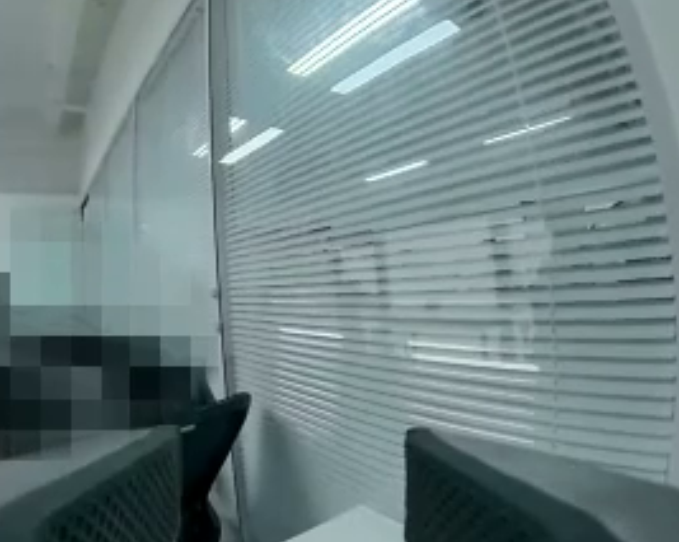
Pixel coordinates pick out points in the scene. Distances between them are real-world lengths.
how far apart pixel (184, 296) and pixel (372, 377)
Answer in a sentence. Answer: Pixel (372, 377) lies at a distance from pixel (184, 296) of about 0.973 metres.
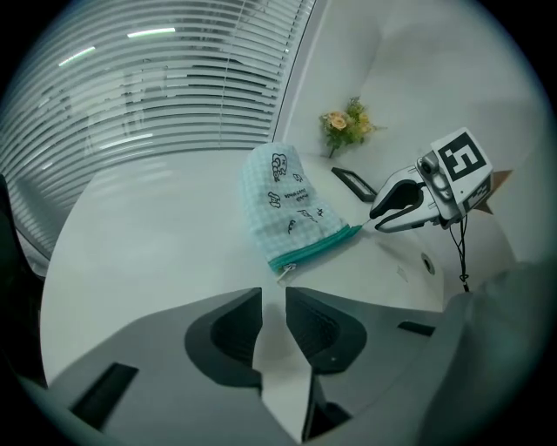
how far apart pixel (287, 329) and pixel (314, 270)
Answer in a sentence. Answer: Pixel (314, 270) lies at a distance from pixel (287, 329) of about 0.075 metres.
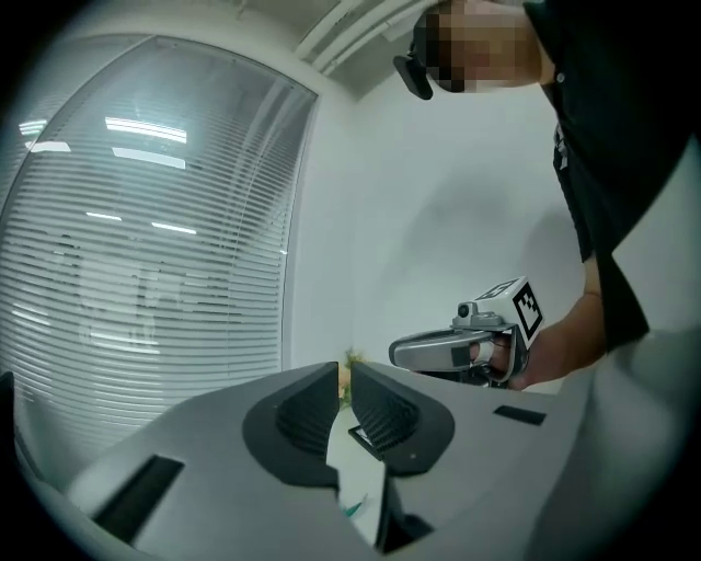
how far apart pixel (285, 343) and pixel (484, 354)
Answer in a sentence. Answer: Pixel (484, 354) lies at a distance from pixel (285, 343) of about 0.500 metres.
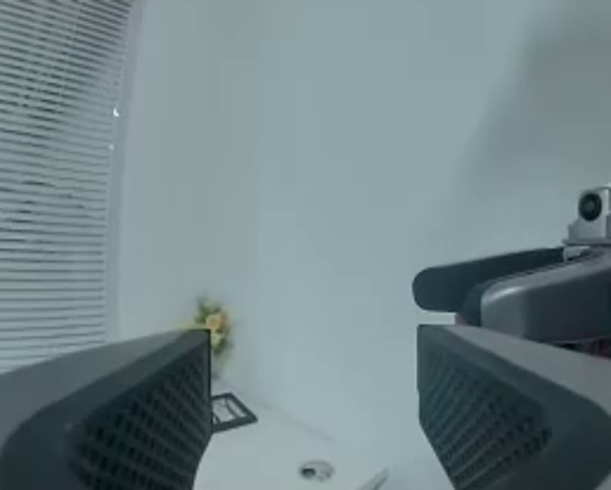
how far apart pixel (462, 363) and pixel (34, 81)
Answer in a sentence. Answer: Pixel (34, 81) lies at a distance from pixel (462, 363) of about 1.067 metres.
